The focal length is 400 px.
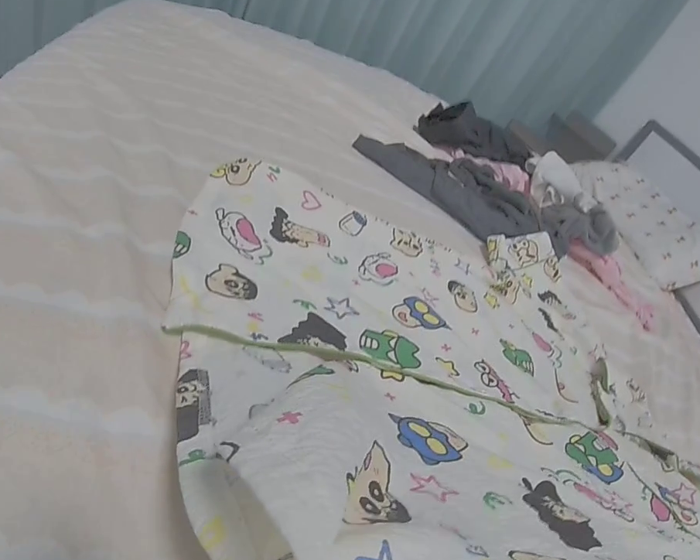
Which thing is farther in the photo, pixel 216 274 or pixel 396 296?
pixel 396 296

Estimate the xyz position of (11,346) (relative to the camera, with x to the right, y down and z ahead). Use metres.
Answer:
(-0.190, 0.027, 0.178)

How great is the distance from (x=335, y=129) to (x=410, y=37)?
117.8 cm

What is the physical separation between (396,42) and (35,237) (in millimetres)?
1640

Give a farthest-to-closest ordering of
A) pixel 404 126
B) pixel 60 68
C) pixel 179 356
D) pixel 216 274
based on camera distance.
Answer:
pixel 404 126, pixel 60 68, pixel 216 274, pixel 179 356

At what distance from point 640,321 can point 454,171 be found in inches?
19.64

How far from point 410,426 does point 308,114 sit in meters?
0.572

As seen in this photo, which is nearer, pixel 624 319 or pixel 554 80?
pixel 624 319

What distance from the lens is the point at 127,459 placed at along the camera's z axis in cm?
16.6

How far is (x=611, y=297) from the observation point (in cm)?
76.3

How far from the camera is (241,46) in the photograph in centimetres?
85.5

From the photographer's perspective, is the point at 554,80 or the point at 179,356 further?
the point at 554,80

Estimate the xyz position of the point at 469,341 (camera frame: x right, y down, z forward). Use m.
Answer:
(0.115, 0.055, 0.381)

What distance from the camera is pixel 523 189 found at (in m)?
0.857

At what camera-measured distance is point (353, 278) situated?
36.9cm

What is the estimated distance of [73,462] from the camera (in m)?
0.151

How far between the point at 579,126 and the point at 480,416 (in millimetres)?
2070

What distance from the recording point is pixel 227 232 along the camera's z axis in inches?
13.20

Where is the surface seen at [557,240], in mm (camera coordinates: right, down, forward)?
(333, -74, 637)

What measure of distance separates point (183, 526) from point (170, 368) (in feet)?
0.314

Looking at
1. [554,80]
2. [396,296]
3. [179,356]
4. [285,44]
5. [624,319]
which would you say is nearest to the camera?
[179,356]

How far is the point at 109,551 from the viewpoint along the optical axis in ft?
0.426

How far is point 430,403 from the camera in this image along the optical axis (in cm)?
26.3
